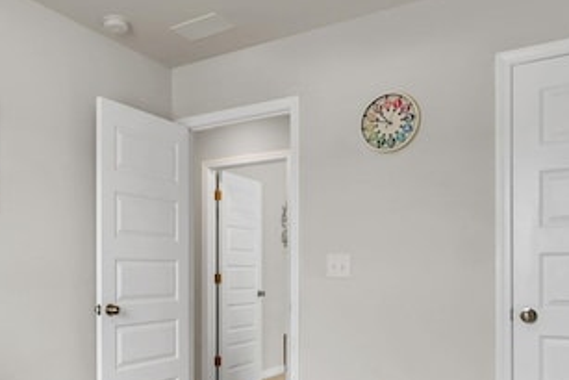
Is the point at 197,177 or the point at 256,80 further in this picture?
the point at 197,177

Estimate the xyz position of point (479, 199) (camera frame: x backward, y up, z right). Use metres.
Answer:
(-2.88, -0.06, 0.92)

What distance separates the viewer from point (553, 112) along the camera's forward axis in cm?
279

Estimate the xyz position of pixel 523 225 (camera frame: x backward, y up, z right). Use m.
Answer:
(-2.78, -0.18, 1.09)

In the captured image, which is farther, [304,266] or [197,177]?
[197,177]

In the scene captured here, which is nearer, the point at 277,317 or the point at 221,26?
the point at 221,26

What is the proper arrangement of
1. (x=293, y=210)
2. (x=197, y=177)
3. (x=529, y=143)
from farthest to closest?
1. (x=197, y=177)
2. (x=293, y=210)
3. (x=529, y=143)

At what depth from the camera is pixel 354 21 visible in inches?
129

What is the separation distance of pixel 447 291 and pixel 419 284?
0.14m

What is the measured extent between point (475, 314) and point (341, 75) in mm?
1452

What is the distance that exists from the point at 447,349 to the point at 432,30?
160cm

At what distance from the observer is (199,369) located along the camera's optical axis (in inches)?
194

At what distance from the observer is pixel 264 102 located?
349 cm

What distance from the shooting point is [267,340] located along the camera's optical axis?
5.82 m

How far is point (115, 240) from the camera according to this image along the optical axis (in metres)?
3.03

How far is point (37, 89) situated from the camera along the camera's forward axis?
2.85 m

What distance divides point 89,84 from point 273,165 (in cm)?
299

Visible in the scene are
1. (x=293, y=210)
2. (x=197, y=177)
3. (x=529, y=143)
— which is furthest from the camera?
(x=197, y=177)

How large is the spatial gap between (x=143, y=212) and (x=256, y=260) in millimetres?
2489

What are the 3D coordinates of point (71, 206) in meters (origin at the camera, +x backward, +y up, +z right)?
(-2.97, -0.09, -1.17)

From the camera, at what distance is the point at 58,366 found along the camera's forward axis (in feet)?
9.09

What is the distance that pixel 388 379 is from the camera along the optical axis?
2945mm

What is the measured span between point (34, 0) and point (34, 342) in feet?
5.70
